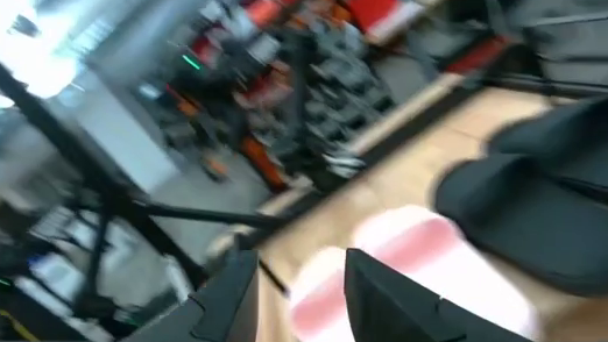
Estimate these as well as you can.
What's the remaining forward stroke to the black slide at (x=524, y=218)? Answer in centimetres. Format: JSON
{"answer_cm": 21.0}
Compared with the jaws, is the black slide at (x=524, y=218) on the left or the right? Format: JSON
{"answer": "right"}
